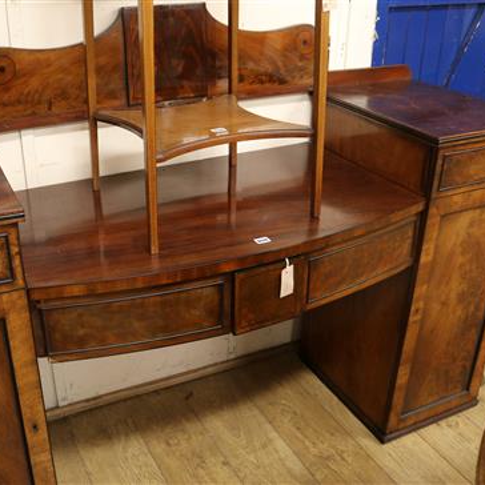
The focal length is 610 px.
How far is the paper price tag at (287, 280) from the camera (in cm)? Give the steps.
Edges: (287, 258), (285, 297)
True size ~ 8.2 cm
Apparent size = sqrt((287 - 285)**2 + (297 - 258)**2) = 39 px
Distance = focal length * true size / apparent size = 610 * 8.2 / 39 = 128.3 cm
